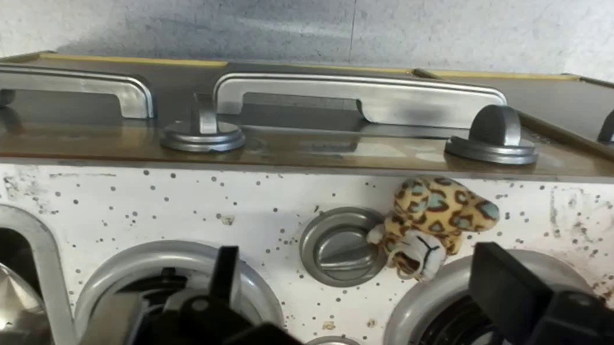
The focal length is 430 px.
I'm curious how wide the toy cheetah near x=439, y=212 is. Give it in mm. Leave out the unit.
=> 54
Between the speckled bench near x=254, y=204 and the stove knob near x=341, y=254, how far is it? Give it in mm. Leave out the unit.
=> 59
